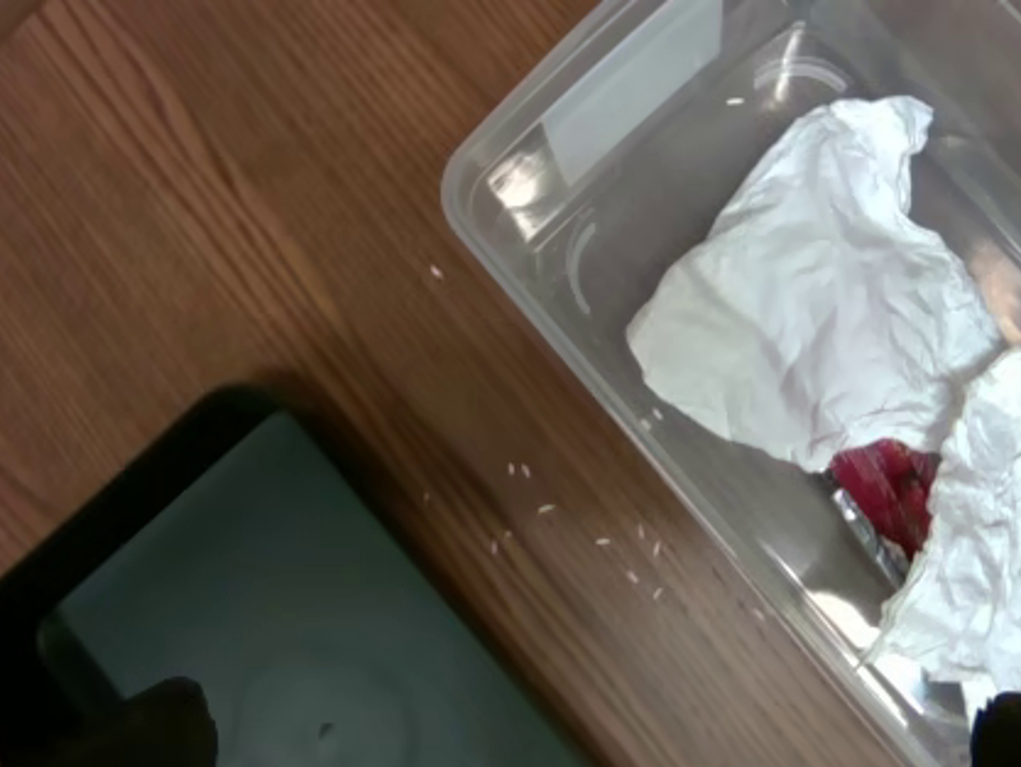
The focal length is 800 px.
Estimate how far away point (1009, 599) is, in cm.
31.2
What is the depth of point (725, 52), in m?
0.325
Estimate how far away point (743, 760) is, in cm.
34.3
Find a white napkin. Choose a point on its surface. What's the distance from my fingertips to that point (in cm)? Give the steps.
Where the fingertips would meet: pixel (591, 726), depth: about 9.5 cm
White napkin: pixel (816, 339), depth: about 30.5 cm
Ahead = object depth - fingertip depth = 30.5 - 9.5 = 21.0 cm
Right of the fingertips: about 8.4 cm
Down from the fingertips: about -7.4 cm
Distance = sqrt(ahead^2 + right^2 + down^2) = sqrt(21.0^2 + 8.4^2 + (-7.4)^2) = 23.8 cm
